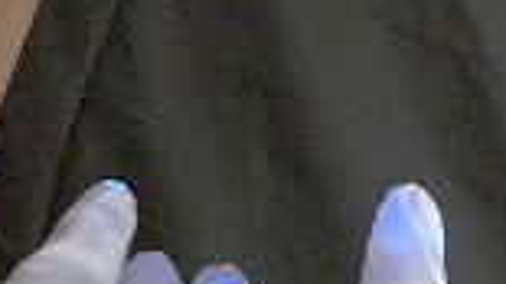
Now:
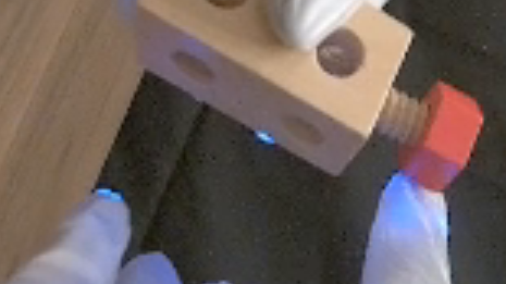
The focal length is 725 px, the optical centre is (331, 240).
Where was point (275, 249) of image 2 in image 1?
[216, 113]
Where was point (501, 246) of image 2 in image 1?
[445, 107]
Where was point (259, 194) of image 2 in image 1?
[197, 55]
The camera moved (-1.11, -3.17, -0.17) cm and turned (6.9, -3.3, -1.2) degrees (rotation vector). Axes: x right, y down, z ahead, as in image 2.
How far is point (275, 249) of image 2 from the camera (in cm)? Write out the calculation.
Same point in image 1: (216, 113)
Lens distortion: small, but non-square pixels can throw off triangulation
Estimated depth ≈ 59.2 cm
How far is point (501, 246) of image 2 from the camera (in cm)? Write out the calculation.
Same point in image 1: (445, 107)
Lens distortion: small, but non-square pixels can throw off triangulation
Estimated depth ≈ 62.0 cm
